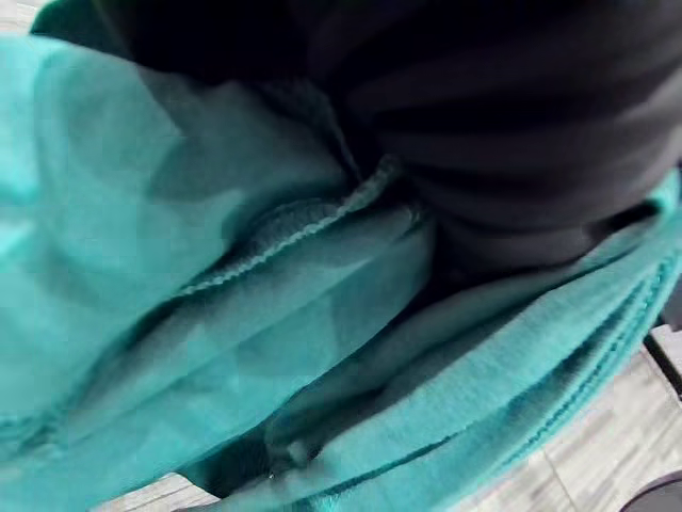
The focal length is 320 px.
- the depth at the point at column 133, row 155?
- It's 7 cm away.
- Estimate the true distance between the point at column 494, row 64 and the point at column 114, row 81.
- Around 8 cm, point to point.
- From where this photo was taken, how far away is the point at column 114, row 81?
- 7 cm, roughly.
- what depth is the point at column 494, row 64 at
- That's 5 cm.
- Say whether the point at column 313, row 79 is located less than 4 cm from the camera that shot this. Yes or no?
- No
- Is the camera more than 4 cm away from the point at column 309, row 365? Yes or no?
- Yes
